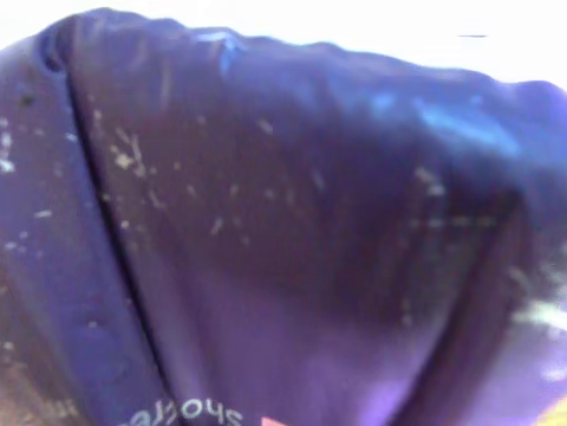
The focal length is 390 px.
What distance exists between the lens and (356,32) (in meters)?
0.561

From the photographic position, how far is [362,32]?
56.3cm

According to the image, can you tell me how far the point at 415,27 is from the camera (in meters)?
0.581

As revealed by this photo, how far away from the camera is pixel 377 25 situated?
555 millimetres

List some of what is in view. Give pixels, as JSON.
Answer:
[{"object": "bag", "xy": [285, 237]}]
